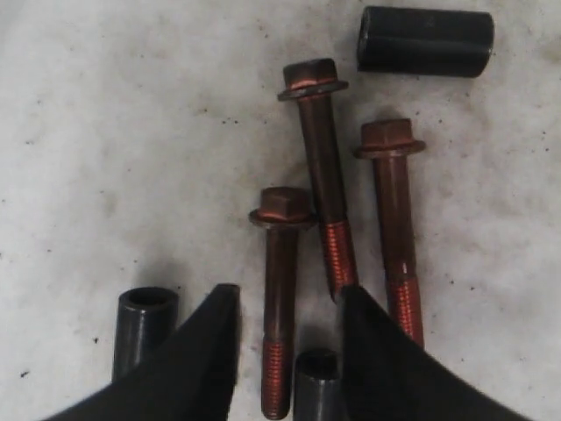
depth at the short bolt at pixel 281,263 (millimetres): 131
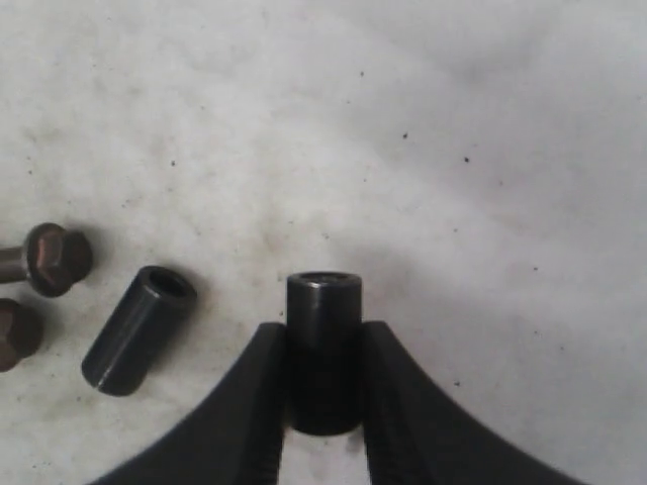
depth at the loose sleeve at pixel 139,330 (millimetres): 139
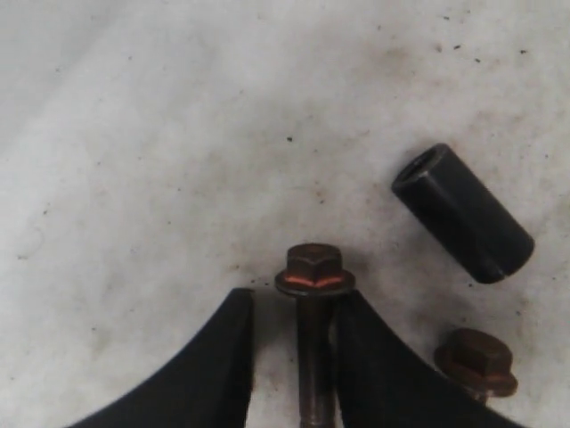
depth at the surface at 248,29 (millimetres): 117
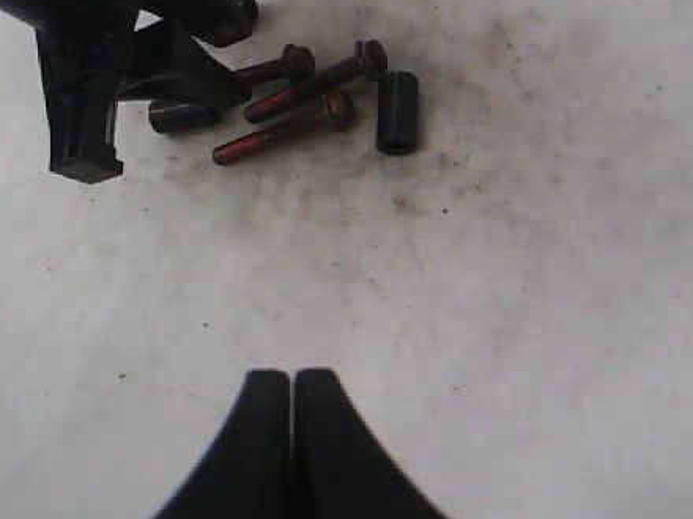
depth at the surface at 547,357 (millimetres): 298
